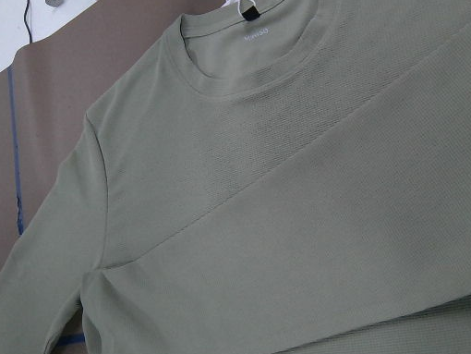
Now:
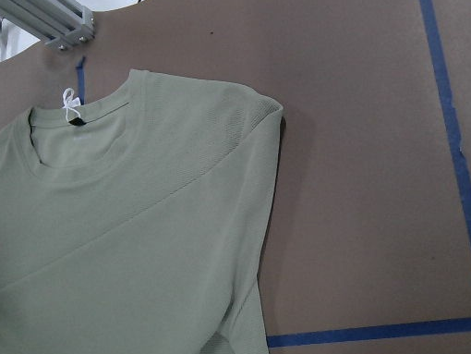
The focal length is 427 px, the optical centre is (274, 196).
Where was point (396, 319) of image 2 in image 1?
out of view
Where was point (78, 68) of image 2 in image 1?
out of view
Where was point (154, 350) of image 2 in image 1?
[429, 267]
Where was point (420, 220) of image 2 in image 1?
out of view
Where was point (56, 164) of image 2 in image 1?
[227, 73]
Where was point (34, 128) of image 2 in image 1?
[188, 39]
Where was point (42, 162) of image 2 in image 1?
[207, 75]
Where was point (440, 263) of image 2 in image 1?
out of view
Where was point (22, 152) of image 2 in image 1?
[178, 70]
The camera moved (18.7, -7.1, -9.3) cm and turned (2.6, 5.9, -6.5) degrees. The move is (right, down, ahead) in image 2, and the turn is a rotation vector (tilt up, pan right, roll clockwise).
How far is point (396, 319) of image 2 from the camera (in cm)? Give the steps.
Match in image 1: out of view, so can't triangulate
Estimated depth ≈ 33.8 cm
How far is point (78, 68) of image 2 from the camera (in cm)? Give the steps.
Match in image 1: out of view, so can't triangulate
Estimated depth ≈ 53.4 cm
